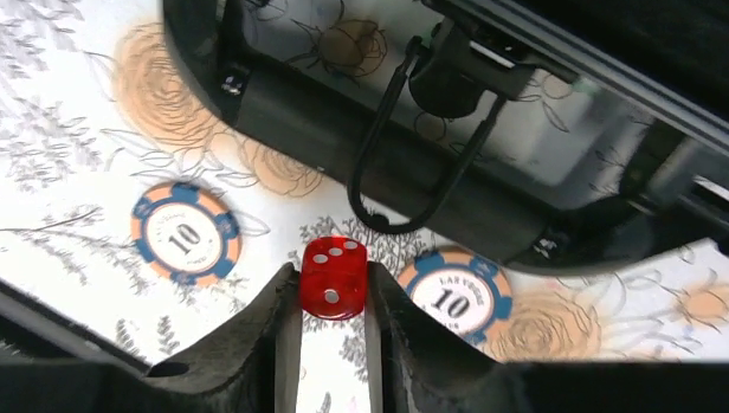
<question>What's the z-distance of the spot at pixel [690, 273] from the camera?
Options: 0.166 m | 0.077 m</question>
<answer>0.166 m</answer>
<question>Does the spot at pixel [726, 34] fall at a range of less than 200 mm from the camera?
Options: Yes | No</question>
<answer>Yes</answer>
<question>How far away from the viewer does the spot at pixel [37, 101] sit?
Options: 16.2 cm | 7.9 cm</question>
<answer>16.2 cm</answer>
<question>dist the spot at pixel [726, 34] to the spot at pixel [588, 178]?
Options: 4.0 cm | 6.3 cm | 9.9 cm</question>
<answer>6.3 cm</answer>
